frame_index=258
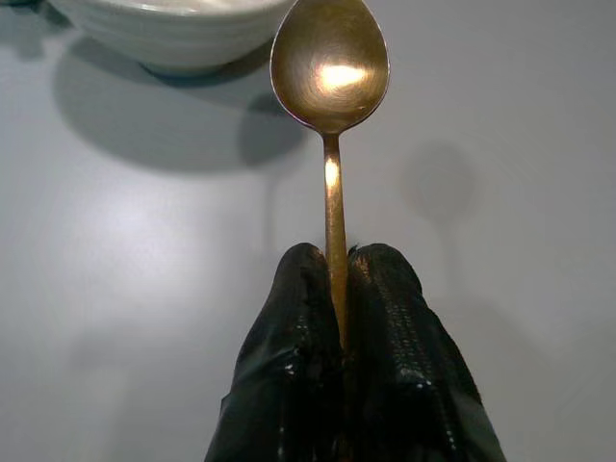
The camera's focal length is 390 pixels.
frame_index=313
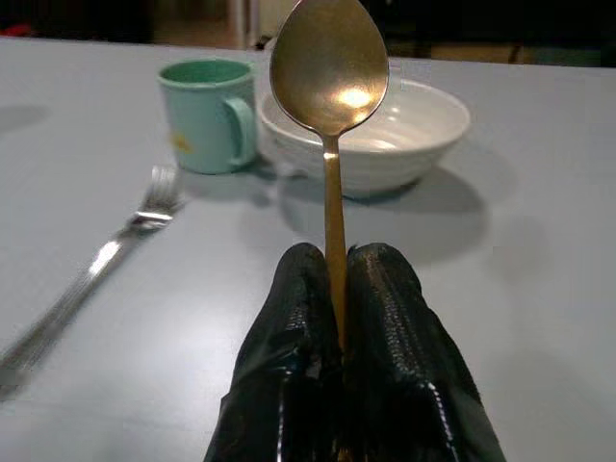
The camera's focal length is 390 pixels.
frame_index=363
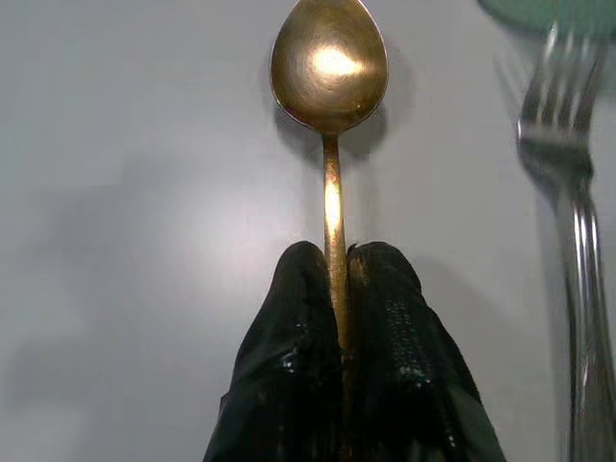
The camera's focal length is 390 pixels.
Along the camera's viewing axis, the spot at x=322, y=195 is 123 millimetres out.
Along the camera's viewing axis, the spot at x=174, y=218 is 120 millimetres out.
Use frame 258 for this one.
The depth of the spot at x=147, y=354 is 137 millimetres.
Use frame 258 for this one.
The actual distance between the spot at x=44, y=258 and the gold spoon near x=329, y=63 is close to 130 millimetres.
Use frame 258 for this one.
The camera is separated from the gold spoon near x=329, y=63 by 129 millimetres.
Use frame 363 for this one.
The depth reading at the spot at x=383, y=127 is 135 millimetres.
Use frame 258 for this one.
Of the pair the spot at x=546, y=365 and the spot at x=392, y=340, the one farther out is the spot at x=546, y=365.
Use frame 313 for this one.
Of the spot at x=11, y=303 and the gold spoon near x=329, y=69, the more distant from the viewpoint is the spot at x=11, y=303.
